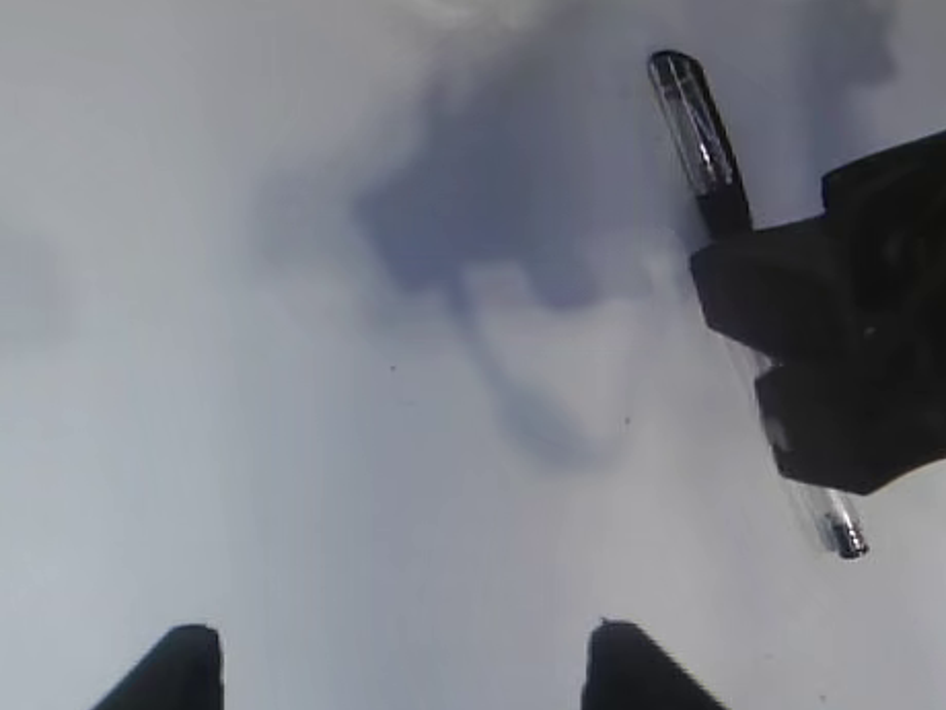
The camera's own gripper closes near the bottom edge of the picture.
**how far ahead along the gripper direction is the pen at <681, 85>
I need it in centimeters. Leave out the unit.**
18.1

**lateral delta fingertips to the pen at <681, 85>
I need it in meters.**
right 0.074

